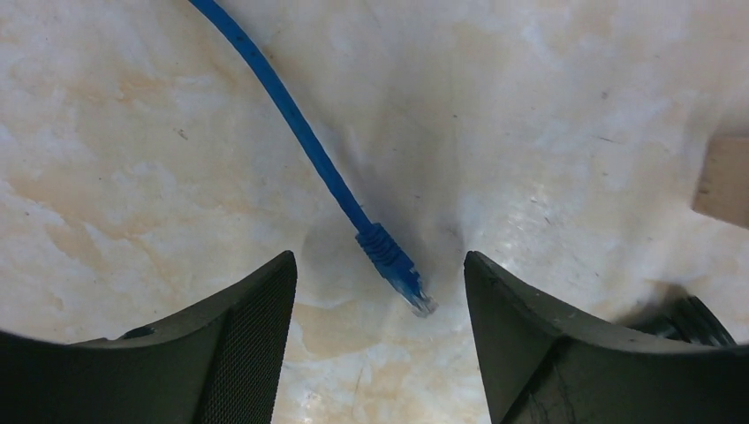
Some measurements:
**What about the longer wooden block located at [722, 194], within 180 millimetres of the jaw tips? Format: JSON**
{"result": true}

